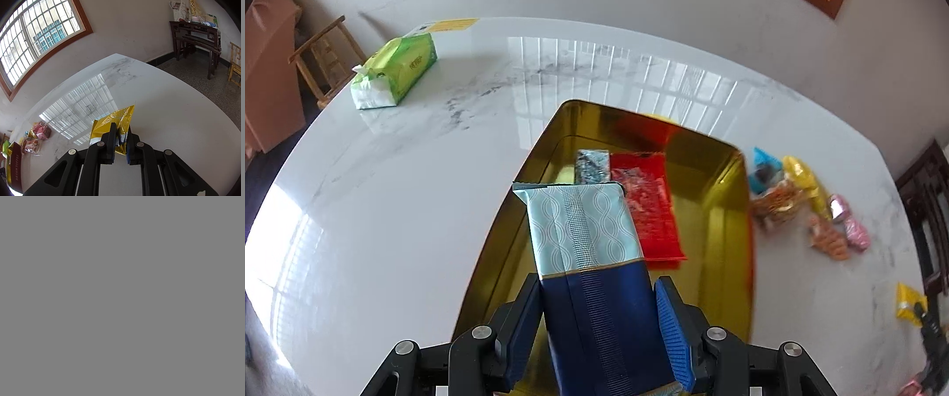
**What's the z-distance of the spot at pixel column 156, row 162 from the camera (cm)?**
5.1 centimeters

**What's the z-distance of the spot at pixel column 171, row 81 from the camera (cm)?**
19.4 centimeters

**What's the z-distance of the spot at pixel column 105, row 90 from the camera (cm)?**
24.7 centimeters

**What's the z-distance of the spot at pixel column 151, row 66 from the camera (cm)?**
26.7 centimeters

**What's the z-distance of the spot at pixel column 112, row 36 from the camera (cm)?**
92.8 centimeters

**What's the z-distance of the spot at pixel column 166, row 99 from the camera (cm)?**
16.4 centimeters

**Judging from the image, how far is the spot at pixel column 156, row 162 from the spot at pixel column 112, row 36 (cm)?**
122.5 centimeters

